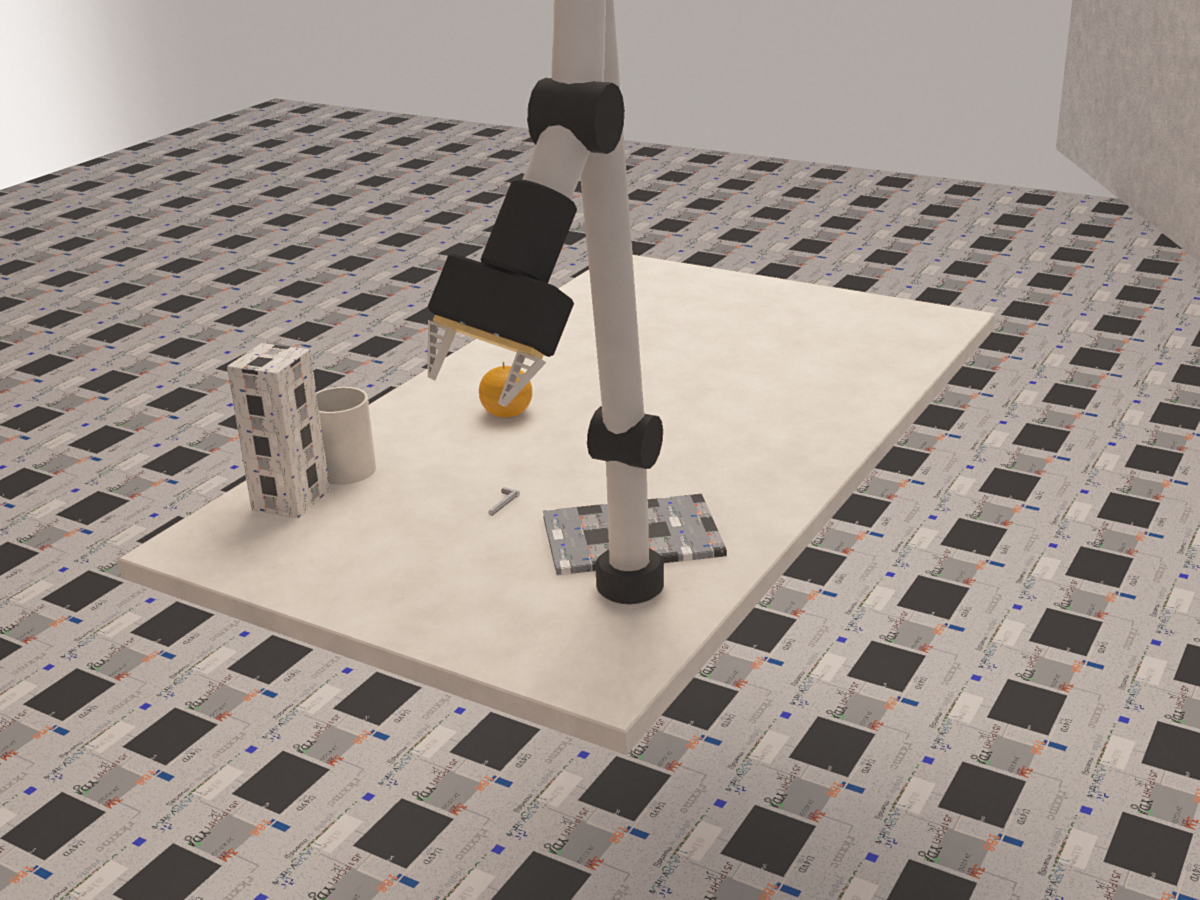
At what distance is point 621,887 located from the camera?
244.6 centimetres

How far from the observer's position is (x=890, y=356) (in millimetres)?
2107

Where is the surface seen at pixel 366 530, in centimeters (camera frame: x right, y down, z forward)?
(-28.0, 9.6, 171.0)

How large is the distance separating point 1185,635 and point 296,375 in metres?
2.148

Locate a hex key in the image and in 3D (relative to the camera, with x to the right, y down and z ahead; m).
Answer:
(504,501), at (-0.117, 0.063, 1.747)

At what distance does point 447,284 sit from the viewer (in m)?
1.173

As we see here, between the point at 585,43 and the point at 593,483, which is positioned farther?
the point at 593,483

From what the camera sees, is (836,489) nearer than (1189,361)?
Yes

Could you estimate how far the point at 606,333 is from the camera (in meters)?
1.404

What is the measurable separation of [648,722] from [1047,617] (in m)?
1.955

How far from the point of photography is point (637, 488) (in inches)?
59.00

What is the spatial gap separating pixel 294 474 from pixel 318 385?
269.1cm

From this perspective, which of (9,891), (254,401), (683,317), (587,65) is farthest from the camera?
(9,891)

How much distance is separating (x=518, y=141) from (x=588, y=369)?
15.964ft

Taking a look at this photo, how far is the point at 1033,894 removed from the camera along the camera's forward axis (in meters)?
2.396

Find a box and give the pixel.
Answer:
[279, 429]

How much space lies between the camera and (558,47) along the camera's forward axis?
118.1 centimetres

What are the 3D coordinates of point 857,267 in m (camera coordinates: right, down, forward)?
(0.917, -0.650, 5.087)

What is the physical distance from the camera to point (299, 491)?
1.733 meters
